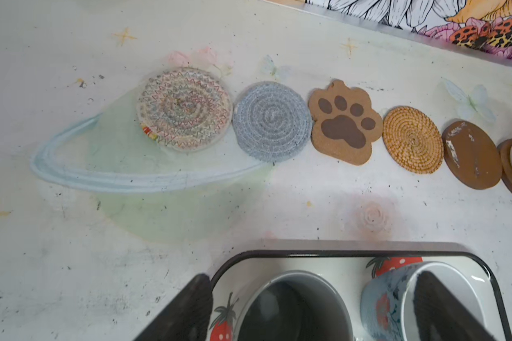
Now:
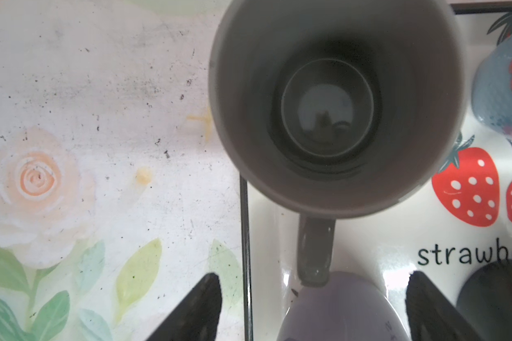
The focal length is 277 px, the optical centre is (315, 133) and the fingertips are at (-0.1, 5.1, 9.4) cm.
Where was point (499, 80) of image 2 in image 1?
[372, 311]
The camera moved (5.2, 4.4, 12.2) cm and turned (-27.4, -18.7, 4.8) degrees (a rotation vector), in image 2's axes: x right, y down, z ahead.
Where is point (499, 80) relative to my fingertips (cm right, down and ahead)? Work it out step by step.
In image 1: (372, 311)
Lens distortion: small, but non-square pixels can throw off triangulation
Depth ≈ 14.9 cm
Right of the camera ≈ 10.0 cm
Down from the camera ≈ -2.6 cm
From the fingertips = (right, down, depth) − fingertips = (10.0, -2.6, 14.9) − (-0.1, 5.1, 9.4) = (10.1, -7.7, 5.5) cm
If I closed now, would that point be between the fingertips? no
